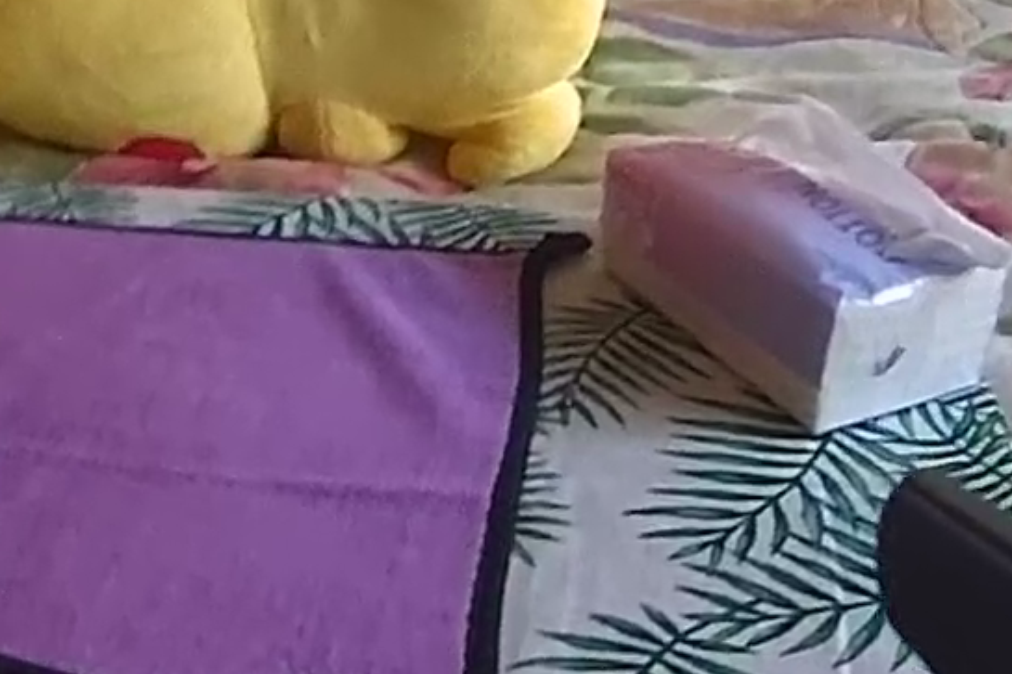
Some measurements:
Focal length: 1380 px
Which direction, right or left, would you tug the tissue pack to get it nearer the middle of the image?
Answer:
left
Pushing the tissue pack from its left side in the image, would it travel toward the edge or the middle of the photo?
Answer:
the edge
